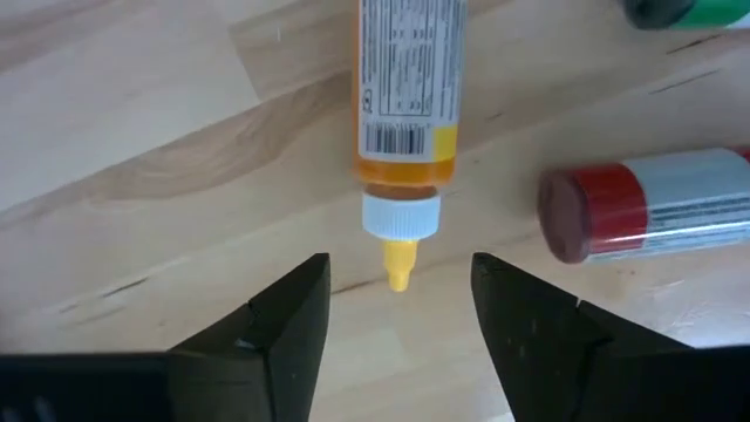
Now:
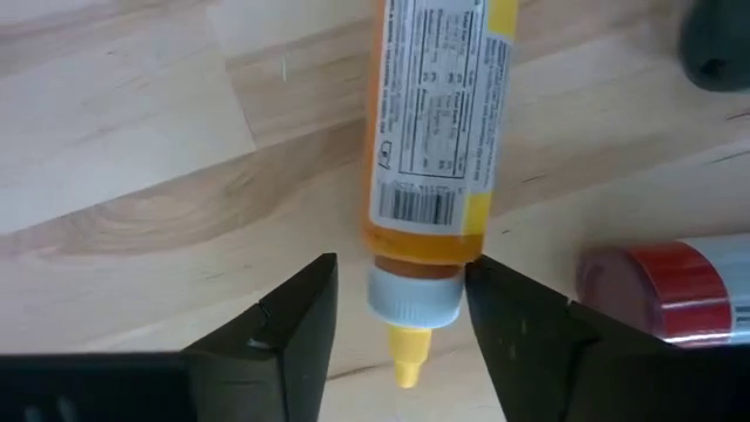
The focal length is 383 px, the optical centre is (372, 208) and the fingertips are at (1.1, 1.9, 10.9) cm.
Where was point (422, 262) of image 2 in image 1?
[403, 186]
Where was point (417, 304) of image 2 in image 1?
[404, 221]
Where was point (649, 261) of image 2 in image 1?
[589, 182]
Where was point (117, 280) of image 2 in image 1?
[155, 219]
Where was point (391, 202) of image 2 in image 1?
[375, 139]
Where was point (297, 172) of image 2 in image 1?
[296, 120]
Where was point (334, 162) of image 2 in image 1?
[326, 109]
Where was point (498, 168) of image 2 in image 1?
[460, 106]
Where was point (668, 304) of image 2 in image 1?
[600, 214]
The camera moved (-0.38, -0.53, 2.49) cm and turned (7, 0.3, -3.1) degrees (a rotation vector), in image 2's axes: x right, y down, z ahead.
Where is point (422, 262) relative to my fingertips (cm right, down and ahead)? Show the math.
In image 1: (403, 186)
Lens distortion: small
Corrected for the turn = (403, 186) rotated by (-7, -0.3, 3.1) degrees = (401, 234)
Parallax in y = 234 − 262 = -28 px
Pixels from centre = 234 − 208 = 26 px
Depth = (focal length × move down − pixels from centre × move ahead) / parallax = (383 × (-0.53) − 26 × 2.49) / (-28) = (-202.99 − 64.74) / (-28) = -267.73 / (-28) = 9.6 cm
Right of the camera = (x − centre x) × depth / focal length = (422 − 372) × 9.6 / 383 = 1.3 cm
Down from the camera = (y − centre y) × depth / focal length = (262 − 208) × 9.6 / 383 = 1.4 cm
Offset = (right, down, depth) − fingertips = (1.3, 1.4, 9.6) − (1.1, 1.9, 10.9) = (0.2, -0.5, -1.3) cm
Between the fingers? yes
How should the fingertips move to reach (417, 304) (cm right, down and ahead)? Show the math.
In image 1: (404, 221)
Lens distortion: small
Corrected for the turn = (404, 221) rotated by (-7, -0.3, 3.1) degrees = (400, 270)
Parallax in y = 270 − 304 = -34 px
Pixels from centre = 270 − 208 = 62 px
Depth = (focal length × move down − pixels from centre × move ahead) / parallax = (383 × (-0.53) − 62 × 2.49) / (-34) = (-202.99 − 154.38) / (-34) = -357.37 / (-34) = 10.5 cm
Right of the camera = (x − centre x) × depth / focal length = (417 − 372) × 10.5 / 383 = 1.2 cm
Down from the camera = (y − centre y) × depth / focal length = (304 − 208) × 10.5 / 383 = 2.6 cm
Offset = (right, down, depth) − fingertips = (1.2, 2.6, 10.5) − (1.1, 1.9, 10.9) = (0.1, 0.7, -0.4) cm
Between the fingers? yes
